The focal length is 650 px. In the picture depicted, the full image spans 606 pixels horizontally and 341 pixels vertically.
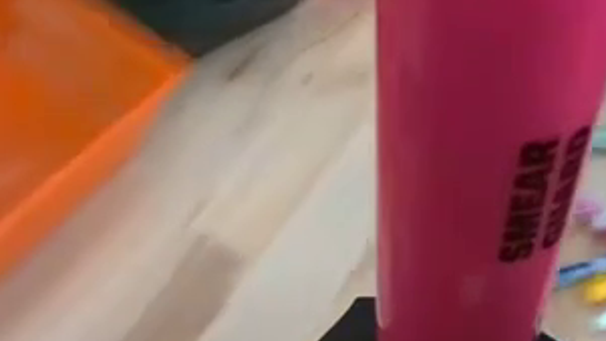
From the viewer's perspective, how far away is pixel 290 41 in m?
0.444

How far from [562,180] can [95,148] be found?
0.255 metres

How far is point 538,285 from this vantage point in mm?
59

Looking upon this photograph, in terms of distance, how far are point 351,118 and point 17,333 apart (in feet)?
0.748

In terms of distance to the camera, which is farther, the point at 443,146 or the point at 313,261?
the point at 313,261

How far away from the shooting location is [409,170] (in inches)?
2.15

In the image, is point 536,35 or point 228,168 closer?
point 536,35

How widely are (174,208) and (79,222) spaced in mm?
45

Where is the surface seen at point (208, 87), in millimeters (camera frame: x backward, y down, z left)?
(-396, -48, 54)

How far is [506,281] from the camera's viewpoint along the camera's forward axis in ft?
0.187

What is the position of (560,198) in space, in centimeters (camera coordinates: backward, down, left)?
(-5.3, 0.2, -2.2)

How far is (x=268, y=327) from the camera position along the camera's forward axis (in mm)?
313

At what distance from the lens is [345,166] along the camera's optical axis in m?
0.391

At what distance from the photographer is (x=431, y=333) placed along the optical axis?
62mm

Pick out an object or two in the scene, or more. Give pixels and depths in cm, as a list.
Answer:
- pink marker (498, 154): 5.0 cm

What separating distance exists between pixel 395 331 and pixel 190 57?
1.133 ft

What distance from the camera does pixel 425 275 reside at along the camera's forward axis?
5.9 cm

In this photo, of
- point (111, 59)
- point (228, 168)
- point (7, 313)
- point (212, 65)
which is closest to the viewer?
point (7, 313)
